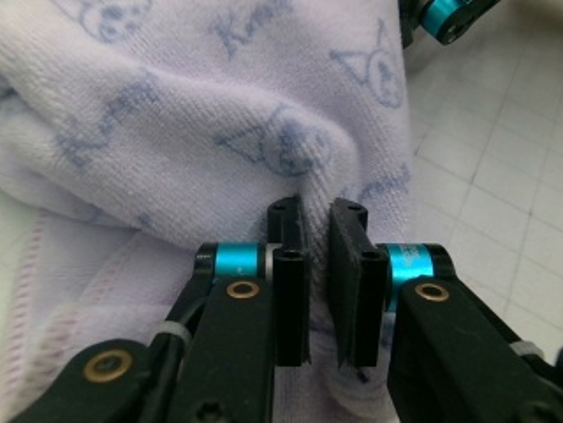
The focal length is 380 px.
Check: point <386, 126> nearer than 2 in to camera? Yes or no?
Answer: No
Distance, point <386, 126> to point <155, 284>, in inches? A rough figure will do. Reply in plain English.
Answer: distance from point <386, 126> to point <155, 284> is roughly 3 in
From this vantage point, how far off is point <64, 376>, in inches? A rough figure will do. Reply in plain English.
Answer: The distance from the camera to point <64, 376> is 2 in.
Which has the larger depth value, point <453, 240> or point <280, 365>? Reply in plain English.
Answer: Comparing point <280, 365> and point <453, 240>, the more distant object is point <453, 240>.
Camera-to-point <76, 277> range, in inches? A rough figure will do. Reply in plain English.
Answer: The range from the camera to point <76, 277> is 4 in.
